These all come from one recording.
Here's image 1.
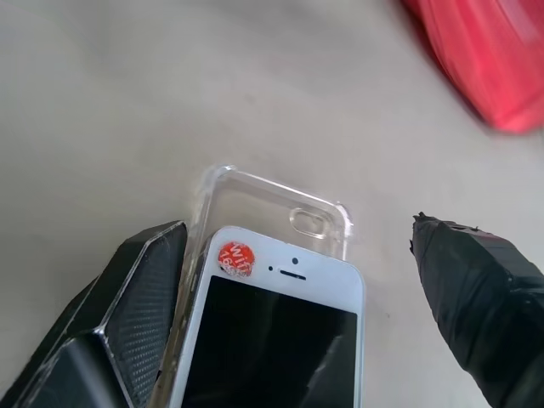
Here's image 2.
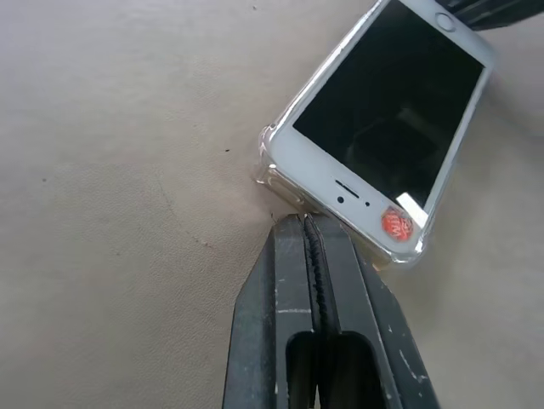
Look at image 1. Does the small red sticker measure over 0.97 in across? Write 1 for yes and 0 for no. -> 0
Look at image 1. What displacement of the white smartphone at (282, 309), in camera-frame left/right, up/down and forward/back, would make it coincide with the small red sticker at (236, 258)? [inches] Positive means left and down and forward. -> 0.5, -0.6, 0.0
